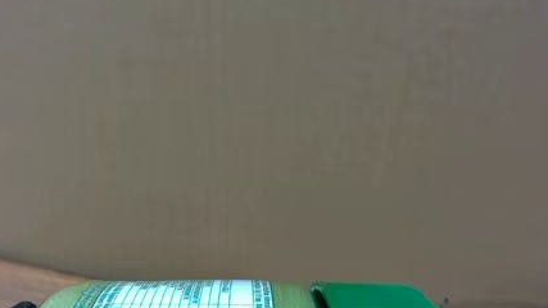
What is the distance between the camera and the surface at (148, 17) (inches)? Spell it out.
eight inches
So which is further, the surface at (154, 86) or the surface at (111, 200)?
the surface at (111, 200)
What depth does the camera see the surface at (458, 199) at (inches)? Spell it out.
eight inches
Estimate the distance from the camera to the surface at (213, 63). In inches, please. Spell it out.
eight inches
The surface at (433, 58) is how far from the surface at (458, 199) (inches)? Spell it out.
three inches
